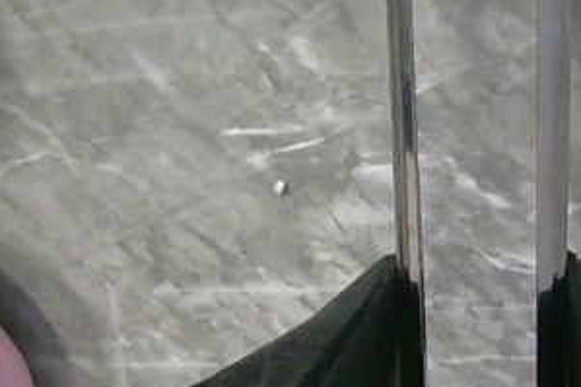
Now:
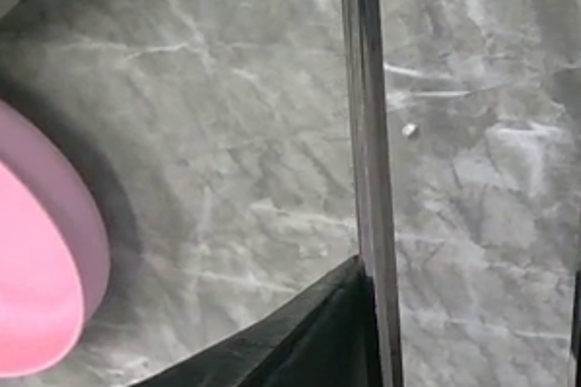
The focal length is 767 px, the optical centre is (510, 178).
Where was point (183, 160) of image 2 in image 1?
[78, 261]
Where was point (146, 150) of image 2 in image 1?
[41, 259]
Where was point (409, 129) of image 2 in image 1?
[278, 186]
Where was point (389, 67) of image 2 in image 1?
[241, 130]
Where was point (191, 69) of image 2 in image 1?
[58, 173]
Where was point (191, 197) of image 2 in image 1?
[96, 295]
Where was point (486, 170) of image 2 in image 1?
[365, 210]
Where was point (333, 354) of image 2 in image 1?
on the gripper
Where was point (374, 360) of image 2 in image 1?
on the gripper
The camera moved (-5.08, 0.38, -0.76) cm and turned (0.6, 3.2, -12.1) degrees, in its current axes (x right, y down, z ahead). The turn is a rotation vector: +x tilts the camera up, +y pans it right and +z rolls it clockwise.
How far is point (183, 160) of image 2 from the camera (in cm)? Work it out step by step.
In image 1: (78, 261)
Lens distortion: small
With the camera's turn undone = (78, 261) rotated by (-0.6, -3.2, 12.1) degrees = (11, 172)
Disparity in x = 11 - 183 = -172 px
Pixels from centre = 11 - 510 = -499 px
Depth = (focal length * move right - pixels from centre * move ahead) / disparity = (767 * (-5.08) - (-499) * (-0.76)) / (-172) = (-3896.36 - 379.24) / (-172) = -4275.6 / (-172) = 24.9 cm
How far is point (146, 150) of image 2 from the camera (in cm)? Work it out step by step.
In image 1: (41, 259)
Lens distortion: small
With the camera's turn undone = (41, 259) rotated by (-0.6, -3.2, 12.1) degrees = (-28, 162)
Disparity in x = -28 - 146 = -174 px
Pixels from centre = -28 - 510 = -538 px
Depth = (focal length * move right - pixels from centre * move ahead) / disparity = (767 * (-5.08) - (-538) * (-0.76)) / (-174) = (-3896.36 - 408.88) / (-174) = -4305.24 / (-174) = 24.7 cm
